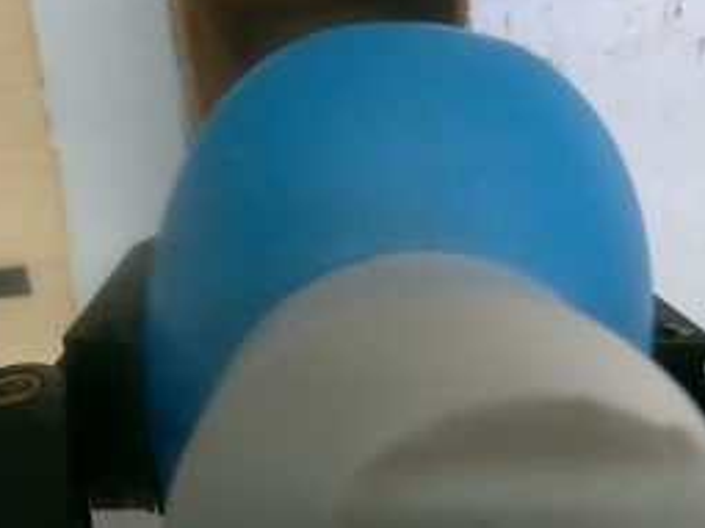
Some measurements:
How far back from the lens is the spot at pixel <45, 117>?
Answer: ~370 mm
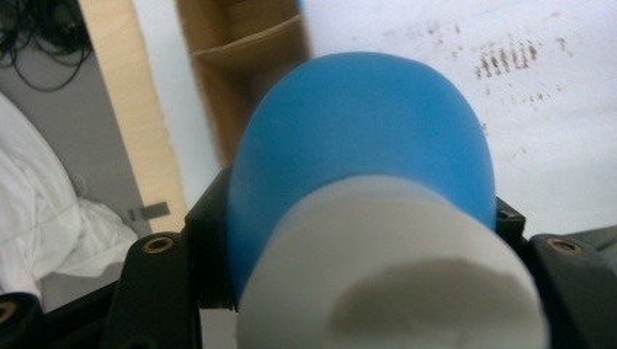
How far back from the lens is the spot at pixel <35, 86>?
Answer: ~1138 mm
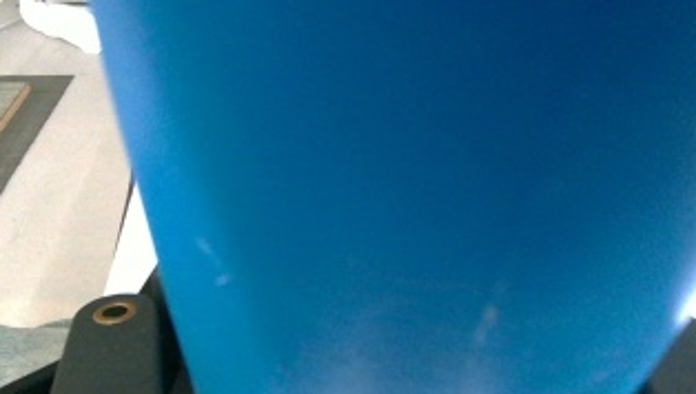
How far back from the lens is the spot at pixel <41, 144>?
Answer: ~1277 mm
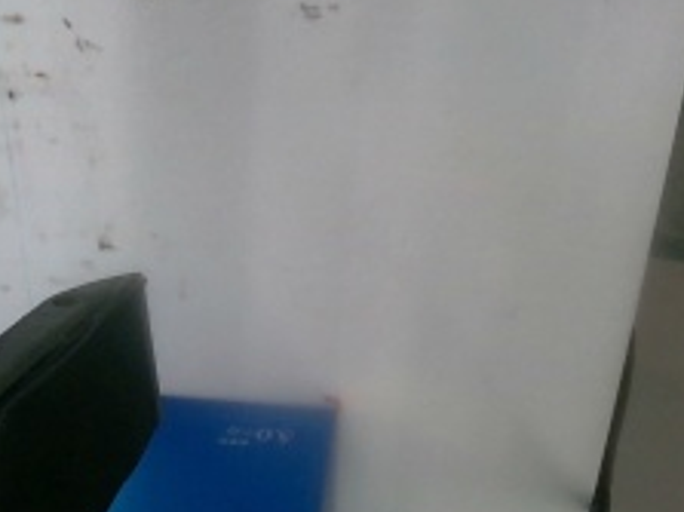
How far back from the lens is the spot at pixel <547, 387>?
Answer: ~331 mm
